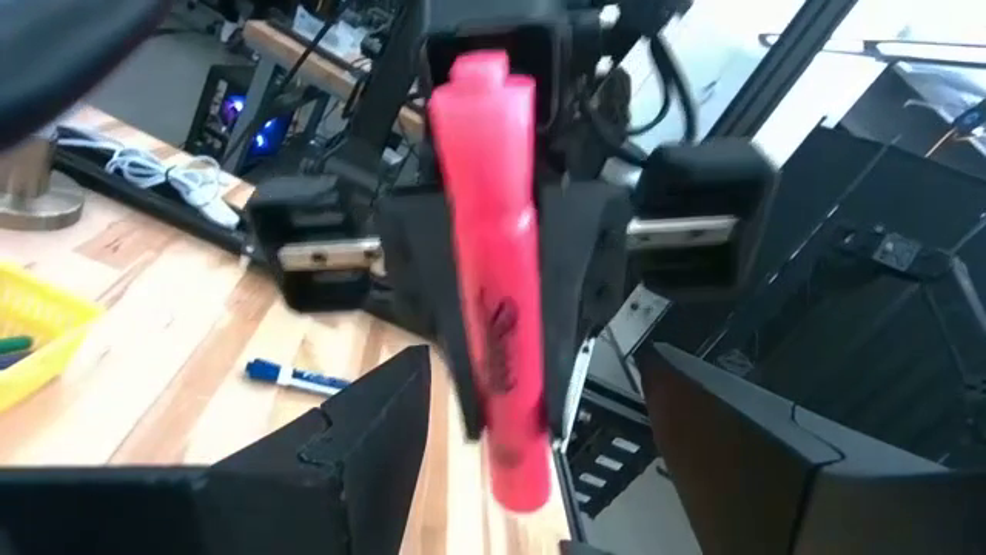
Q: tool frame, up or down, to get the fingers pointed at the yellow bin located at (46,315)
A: down
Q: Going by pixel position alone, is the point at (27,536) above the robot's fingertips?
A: no
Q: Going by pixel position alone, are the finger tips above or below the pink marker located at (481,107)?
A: below
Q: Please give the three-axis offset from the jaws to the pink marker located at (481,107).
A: 13 mm to the left, then 54 mm up, then 2 mm back
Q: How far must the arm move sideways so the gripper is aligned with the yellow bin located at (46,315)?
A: 328 mm to the left
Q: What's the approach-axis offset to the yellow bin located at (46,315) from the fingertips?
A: 222 mm
